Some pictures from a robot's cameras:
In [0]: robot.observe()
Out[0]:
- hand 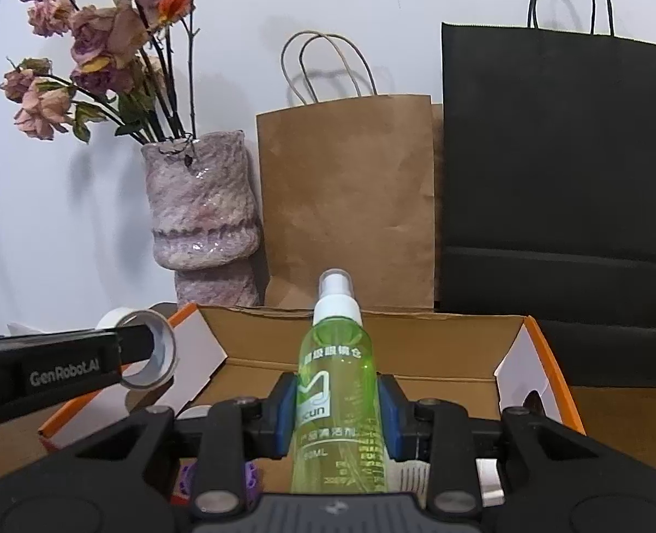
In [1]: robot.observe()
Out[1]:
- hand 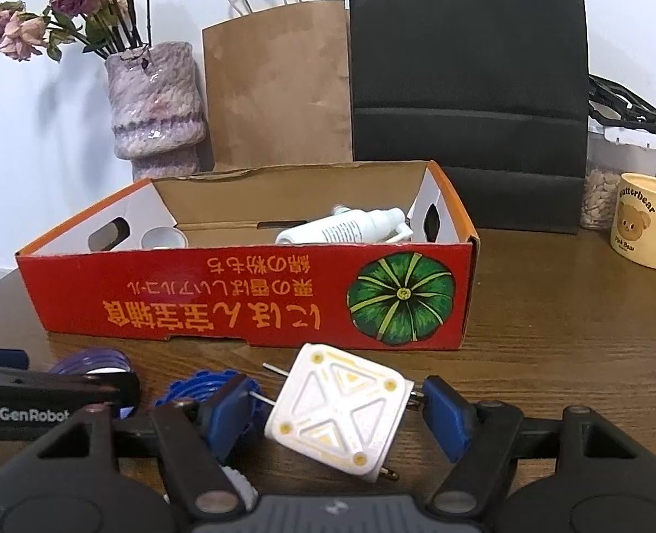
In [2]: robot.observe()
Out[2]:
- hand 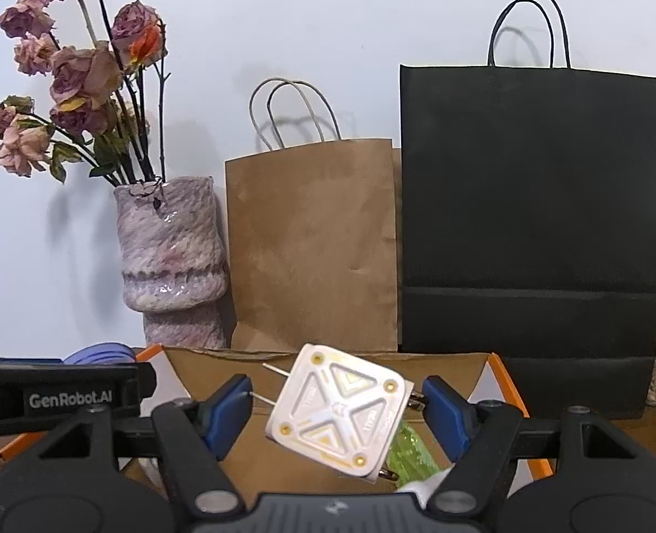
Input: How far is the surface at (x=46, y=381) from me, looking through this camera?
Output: Approximately 9.6 centimetres.
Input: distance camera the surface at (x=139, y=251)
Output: Approximately 41.7 centimetres.
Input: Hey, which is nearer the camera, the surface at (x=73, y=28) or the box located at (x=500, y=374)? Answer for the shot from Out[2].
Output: The box located at (x=500, y=374).
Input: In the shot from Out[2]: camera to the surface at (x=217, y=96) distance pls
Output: Approximately 49.3 centimetres.
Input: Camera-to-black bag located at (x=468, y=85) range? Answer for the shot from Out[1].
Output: Approximately 36.7 centimetres.
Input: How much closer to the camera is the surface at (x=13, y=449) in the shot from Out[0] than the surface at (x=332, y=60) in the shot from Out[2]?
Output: 17.3 centimetres.
